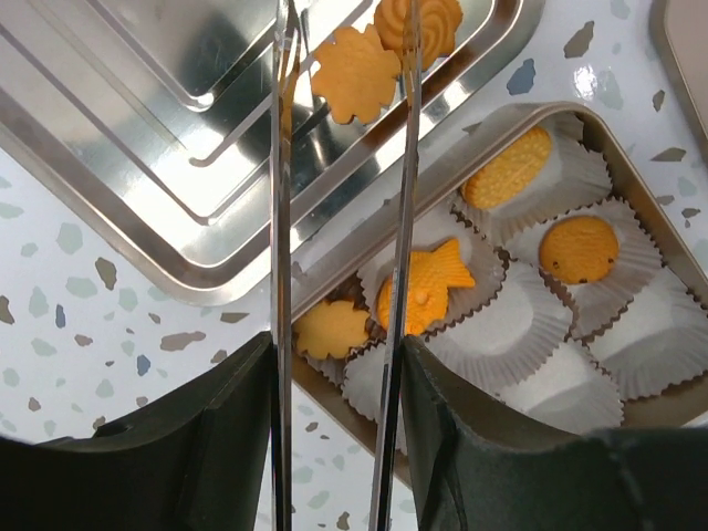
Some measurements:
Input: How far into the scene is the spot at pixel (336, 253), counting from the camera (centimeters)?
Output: ~23.9 centimeters
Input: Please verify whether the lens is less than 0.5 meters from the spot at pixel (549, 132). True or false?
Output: True
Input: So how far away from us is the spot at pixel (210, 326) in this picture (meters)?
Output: ~0.270 meters
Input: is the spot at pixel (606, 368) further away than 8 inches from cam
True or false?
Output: True
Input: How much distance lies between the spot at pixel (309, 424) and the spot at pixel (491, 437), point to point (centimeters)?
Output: ~25.0 centimeters
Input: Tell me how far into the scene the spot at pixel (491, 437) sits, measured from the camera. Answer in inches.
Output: ~2.6 inches
